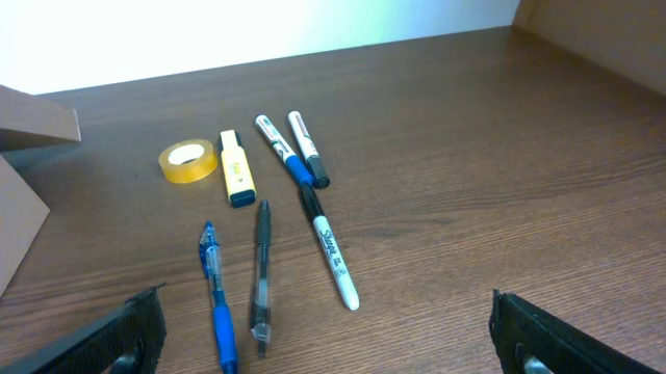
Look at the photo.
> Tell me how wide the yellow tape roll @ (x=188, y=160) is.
Close to 5 cm.
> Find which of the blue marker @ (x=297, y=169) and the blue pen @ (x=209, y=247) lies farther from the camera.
It would be the blue marker.
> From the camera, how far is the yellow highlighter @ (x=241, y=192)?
32 cm.
